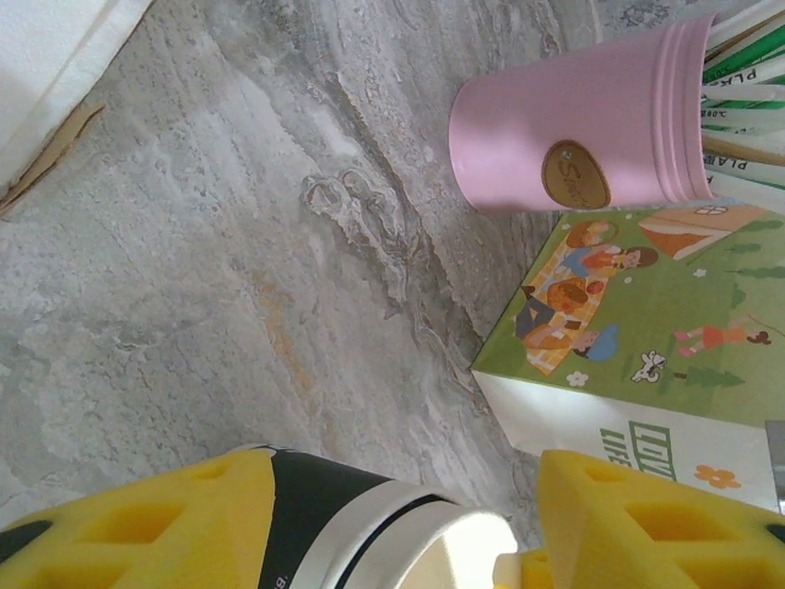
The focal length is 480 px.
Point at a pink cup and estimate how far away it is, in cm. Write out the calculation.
Pixel: (593, 128)
Endpoints: (449, 129), (700, 108)
Span in the image = √((700 - 449)² + (129 - 108)²) = 252 px
Physical span ≈ 15.5 cm
Depth = focal length × physical span / span in the image = 480 × 15.5 / 252 = 29.5 cm
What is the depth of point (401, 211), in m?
0.31
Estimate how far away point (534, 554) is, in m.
0.18
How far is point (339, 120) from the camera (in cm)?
27.0
